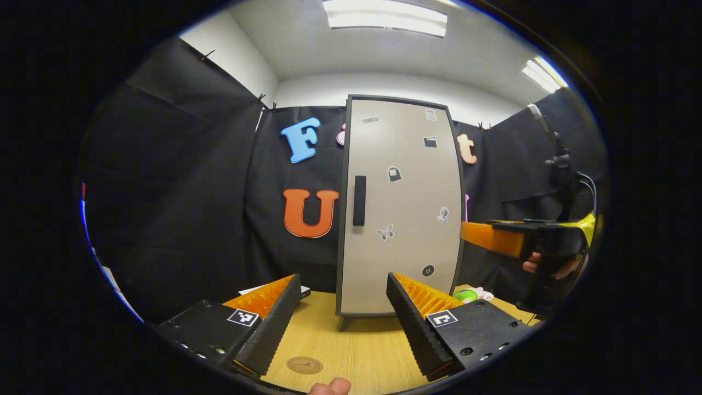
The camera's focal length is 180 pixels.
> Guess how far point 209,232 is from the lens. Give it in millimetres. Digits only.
687
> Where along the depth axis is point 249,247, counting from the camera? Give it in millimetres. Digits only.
902
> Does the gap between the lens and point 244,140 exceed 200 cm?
no
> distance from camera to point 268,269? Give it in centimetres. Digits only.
90.9
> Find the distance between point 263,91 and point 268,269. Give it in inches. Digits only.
77.0
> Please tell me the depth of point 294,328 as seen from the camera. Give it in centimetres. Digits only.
46.0
